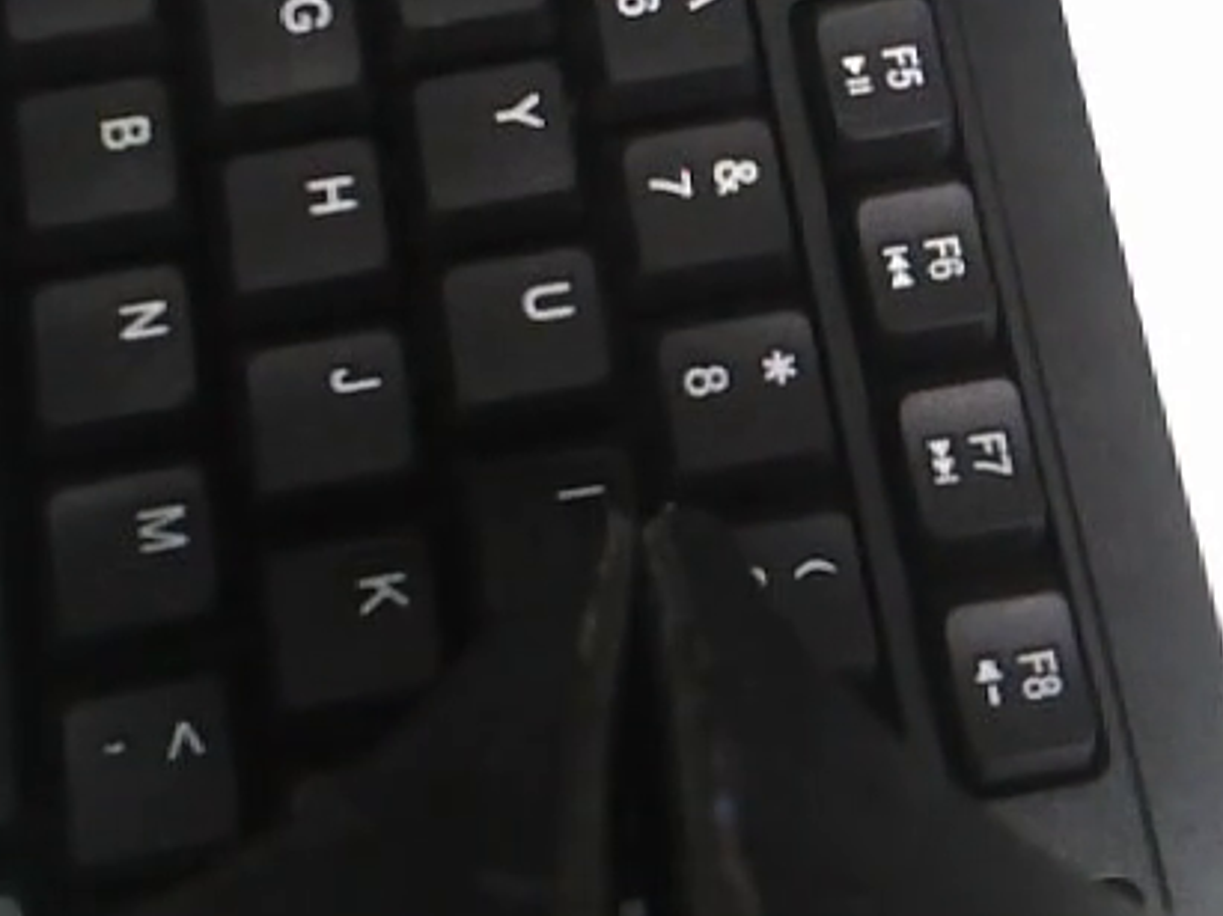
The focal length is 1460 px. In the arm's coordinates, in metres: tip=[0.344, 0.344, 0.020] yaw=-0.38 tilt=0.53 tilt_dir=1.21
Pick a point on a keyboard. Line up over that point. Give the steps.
Keyboard: at (325, 19)
Spot straight below the gripper: (633, 682)
Error right in the image ≈ -0.030 m
Error up in the image ≈ 0.062 m
Image right, in the arm's axes = (cos(yaw), sin(yaw)) = (cos(-0.38), sin(-0.38)) = (0.929, -0.371)
Image up, in the arm's axes = (-sin(yaw), cos(yaw)) = (0.371, 0.929)
Move = error right * image right + error up * image up = -0.030 * (0.929, -0.371) + 0.062 * (0.371, 0.929) = (-0.005, 0.069) m
Goal = tip + move = (0.344, 0.344) + (-0.005, 0.069) = (0.339, 0.413) m
Length of the move = sqrt((-0.005)^2 + 0.069^2) = 0.069 m
Lined up to begin with (within 0.02 m)? 0.069 >= 0.02, so no
